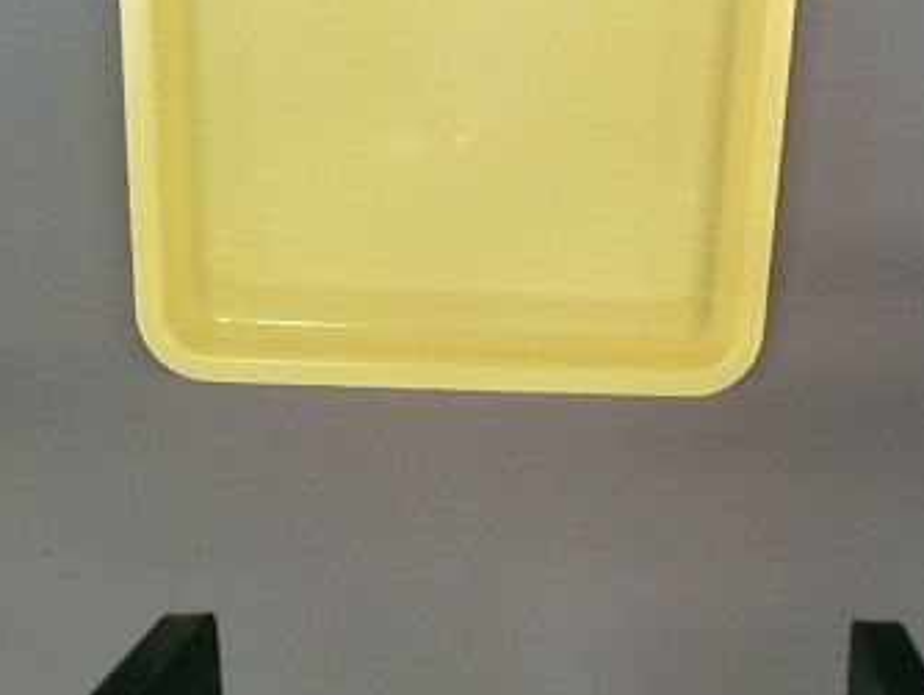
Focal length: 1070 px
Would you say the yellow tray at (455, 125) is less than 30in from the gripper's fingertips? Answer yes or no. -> yes
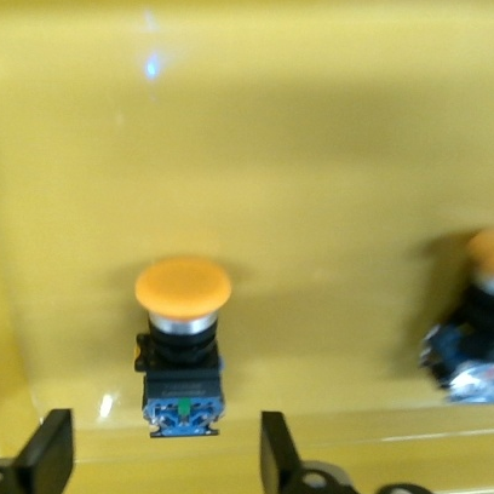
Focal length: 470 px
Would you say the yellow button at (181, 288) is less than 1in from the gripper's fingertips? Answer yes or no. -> no
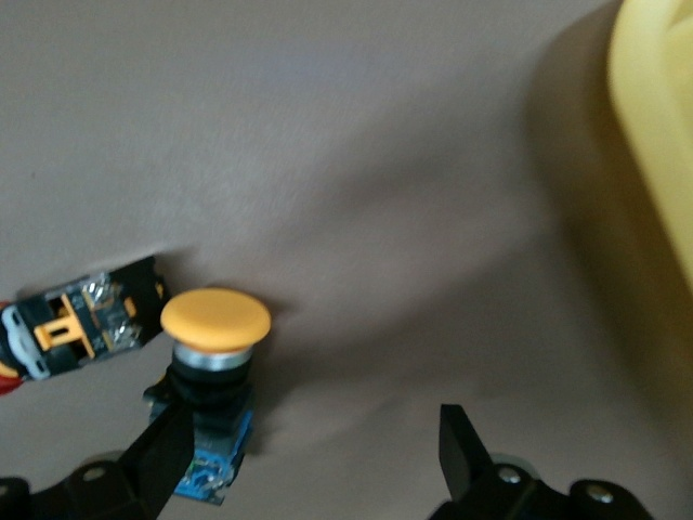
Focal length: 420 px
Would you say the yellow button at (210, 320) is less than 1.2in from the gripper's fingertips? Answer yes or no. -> no
